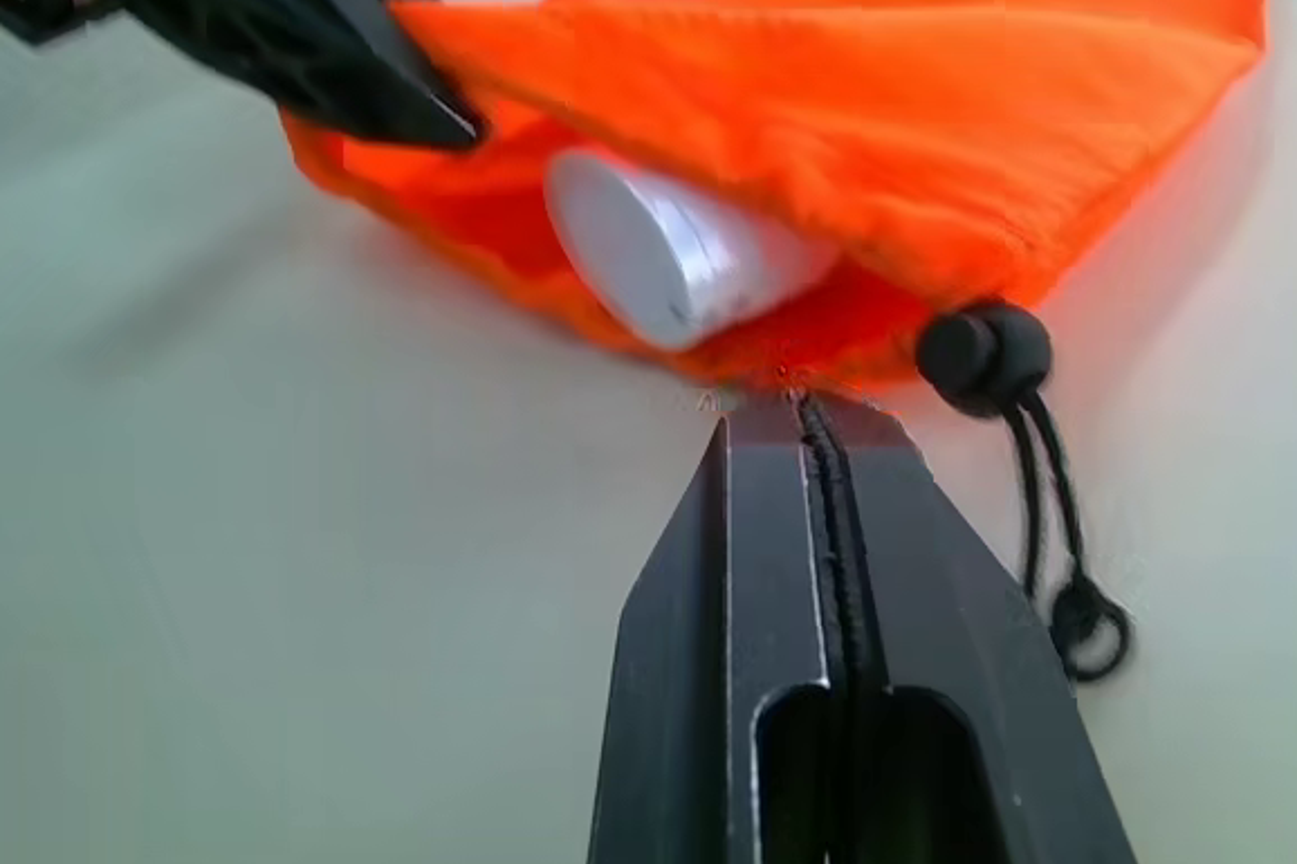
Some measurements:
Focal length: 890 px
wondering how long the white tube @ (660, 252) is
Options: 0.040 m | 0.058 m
0.040 m
